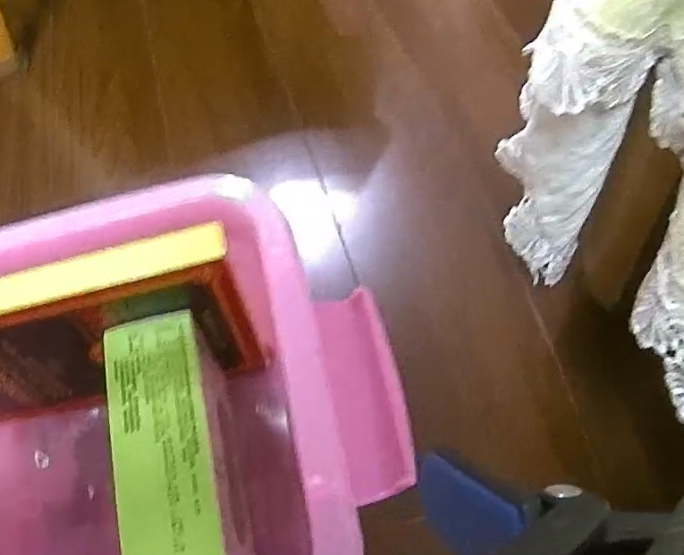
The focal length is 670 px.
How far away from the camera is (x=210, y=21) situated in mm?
822

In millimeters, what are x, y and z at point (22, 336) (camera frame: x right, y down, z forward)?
(-137, 26, 264)

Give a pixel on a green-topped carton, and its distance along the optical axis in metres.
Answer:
(166, 458), 0.244 metres

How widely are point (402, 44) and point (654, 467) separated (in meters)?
0.54

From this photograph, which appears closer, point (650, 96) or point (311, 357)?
point (311, 357)

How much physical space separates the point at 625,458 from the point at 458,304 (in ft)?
0.66

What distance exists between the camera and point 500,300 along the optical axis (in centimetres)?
58.6

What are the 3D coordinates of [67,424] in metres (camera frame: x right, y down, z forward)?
(-0.151, 0.082, 0.341)

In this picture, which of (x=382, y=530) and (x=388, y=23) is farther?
(x=388, y=23)

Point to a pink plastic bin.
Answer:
[327,343]

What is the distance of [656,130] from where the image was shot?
0.34m

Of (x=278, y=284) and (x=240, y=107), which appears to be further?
(x=240, y=107)

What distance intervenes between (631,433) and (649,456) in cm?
2.6

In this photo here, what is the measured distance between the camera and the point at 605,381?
53.8 centimetres

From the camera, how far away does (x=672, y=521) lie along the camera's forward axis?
8.5cm

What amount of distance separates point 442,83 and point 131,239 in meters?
0.55

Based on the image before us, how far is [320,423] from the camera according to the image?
0.692 ft

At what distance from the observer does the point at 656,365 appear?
1.773ft

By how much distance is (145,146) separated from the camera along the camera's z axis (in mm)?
716
